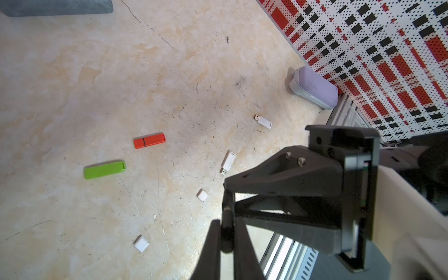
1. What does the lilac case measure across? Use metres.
about 0.080 meters
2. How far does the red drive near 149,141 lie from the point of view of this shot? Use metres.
about 0.308 meters
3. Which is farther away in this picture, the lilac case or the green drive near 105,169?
the lilac case
